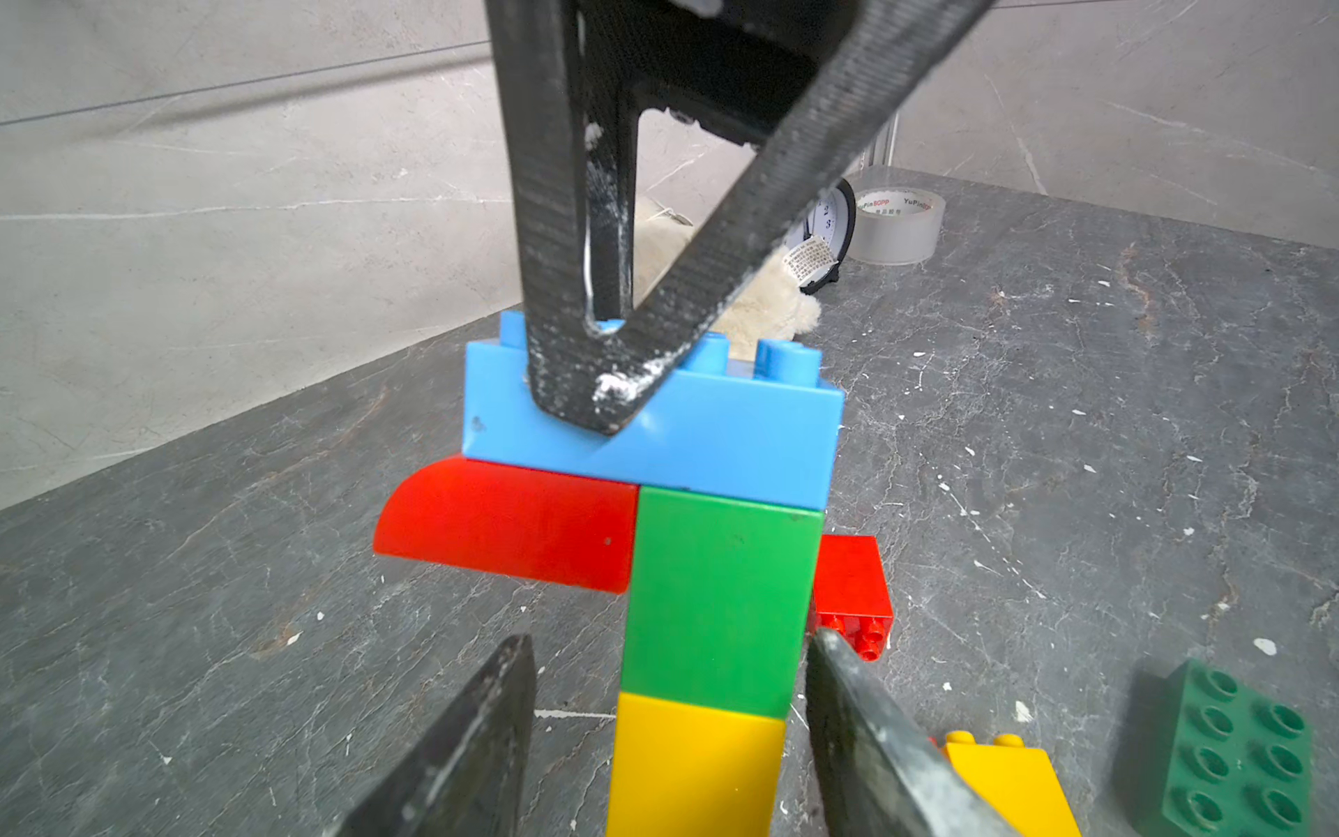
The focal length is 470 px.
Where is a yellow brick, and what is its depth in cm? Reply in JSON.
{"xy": [694, 757], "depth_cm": 8.6}
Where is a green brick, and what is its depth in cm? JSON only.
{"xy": [722, 556], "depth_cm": 8.1}
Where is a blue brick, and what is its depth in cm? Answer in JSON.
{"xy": [732, 431], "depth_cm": 7.8}
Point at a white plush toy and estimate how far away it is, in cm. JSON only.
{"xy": [769, 312], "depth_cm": 32.8}
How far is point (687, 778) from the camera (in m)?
0.087
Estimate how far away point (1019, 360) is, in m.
0.359
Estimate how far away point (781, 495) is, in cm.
7.9
